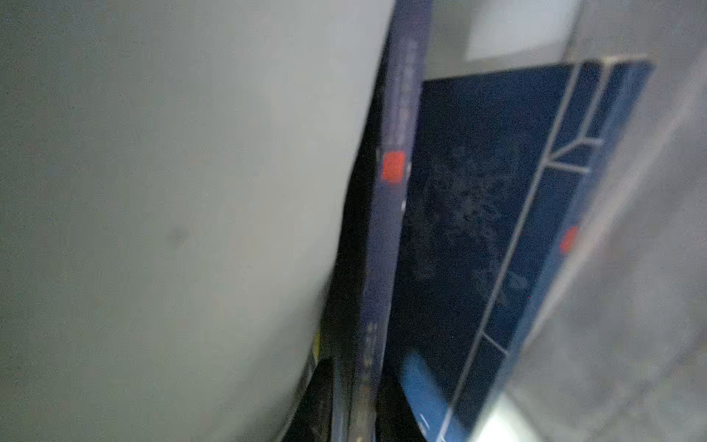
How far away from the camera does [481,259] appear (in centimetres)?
7.7

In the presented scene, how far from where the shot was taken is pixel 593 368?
7.4 centimetres

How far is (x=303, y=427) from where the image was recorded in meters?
0.062

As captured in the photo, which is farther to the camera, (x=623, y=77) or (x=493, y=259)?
(x=493, y=259)

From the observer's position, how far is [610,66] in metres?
0.051

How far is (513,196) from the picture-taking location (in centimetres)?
6.7

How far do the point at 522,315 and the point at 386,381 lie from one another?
1.72 inches

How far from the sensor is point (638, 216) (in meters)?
0.064

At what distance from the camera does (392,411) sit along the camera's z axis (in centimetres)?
6.7

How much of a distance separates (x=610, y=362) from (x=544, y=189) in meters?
0.053

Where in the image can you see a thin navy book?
(390, 190)

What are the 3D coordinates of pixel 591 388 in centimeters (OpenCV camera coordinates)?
(7.4, 4.6, 7.5)

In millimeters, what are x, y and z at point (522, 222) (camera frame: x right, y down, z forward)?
(46, -1, 66)

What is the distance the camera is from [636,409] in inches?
2.60

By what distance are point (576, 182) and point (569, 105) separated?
0.017m

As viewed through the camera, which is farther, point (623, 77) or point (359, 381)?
point (359, 381)
